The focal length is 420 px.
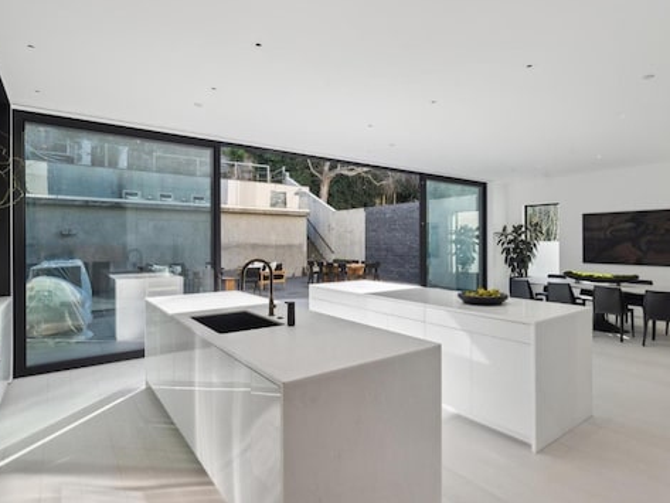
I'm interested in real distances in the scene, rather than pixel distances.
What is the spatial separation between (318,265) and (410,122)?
718 centimetres

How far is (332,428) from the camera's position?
162cm

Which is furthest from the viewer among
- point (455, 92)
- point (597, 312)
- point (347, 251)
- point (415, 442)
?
point (347, 251)

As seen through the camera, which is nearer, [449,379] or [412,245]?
[449,379]

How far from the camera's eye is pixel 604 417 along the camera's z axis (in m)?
2.99

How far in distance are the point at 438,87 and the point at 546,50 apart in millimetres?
915

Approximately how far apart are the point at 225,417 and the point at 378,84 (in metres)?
2.76

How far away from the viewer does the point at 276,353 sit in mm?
1875

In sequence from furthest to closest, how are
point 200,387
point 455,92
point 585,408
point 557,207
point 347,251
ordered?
point 347,251 → point 557,207 → point 455,92 → point 585,408 → point 200,387

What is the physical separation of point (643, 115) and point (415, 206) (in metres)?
6.66

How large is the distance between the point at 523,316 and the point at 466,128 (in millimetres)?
2766

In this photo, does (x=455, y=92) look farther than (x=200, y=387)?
Yes

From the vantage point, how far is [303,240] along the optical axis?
1368cm

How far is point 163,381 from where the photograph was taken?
10.5 feet

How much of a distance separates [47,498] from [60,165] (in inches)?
132

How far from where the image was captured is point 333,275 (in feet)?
36.1

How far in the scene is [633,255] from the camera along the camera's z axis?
6.83m

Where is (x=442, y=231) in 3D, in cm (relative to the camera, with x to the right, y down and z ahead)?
(206, -38, 789)

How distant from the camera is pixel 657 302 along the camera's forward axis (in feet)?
15.9

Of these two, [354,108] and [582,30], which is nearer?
[582,30]

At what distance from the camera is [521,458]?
247cm

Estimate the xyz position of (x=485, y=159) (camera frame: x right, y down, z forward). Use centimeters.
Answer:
(234, -143, 638)

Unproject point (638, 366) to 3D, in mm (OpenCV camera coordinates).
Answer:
(3145, 1188, 4154)
